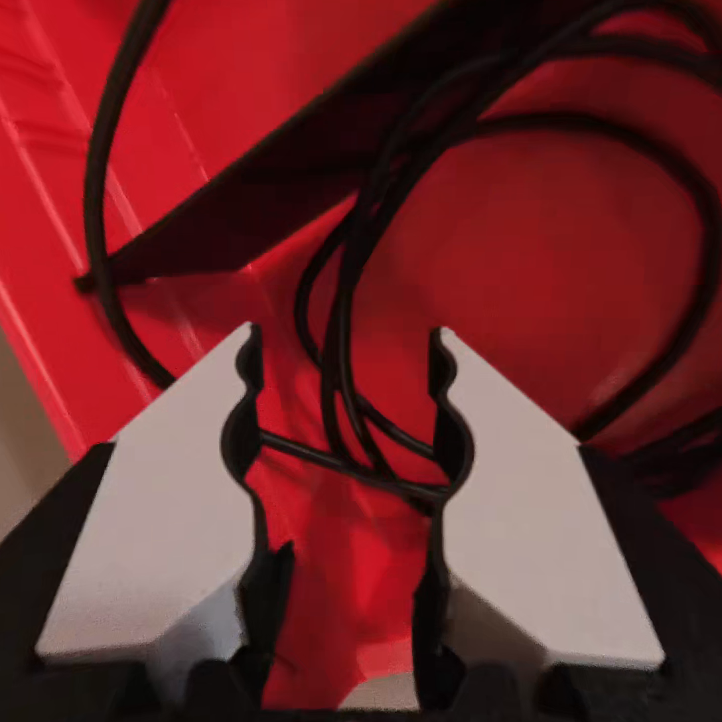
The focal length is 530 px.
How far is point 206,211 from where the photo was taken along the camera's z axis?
136mm

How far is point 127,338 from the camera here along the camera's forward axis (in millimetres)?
144

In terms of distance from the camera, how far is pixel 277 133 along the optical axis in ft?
0.38

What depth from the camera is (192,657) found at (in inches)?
2.52

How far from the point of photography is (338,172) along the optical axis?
0.16 metres

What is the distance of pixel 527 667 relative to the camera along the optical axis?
6.3cm

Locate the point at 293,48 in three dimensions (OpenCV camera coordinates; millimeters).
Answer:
(-24, -109, 192)

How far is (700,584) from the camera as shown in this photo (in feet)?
0.23

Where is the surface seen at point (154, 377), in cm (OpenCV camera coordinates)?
(-5.9, 0.5, 14.8)

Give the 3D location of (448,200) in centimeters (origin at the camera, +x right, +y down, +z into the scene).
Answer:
(2.9, -5.5, 18.7)

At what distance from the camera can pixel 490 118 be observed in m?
0.17

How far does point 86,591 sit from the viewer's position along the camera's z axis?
6.6 centimetres
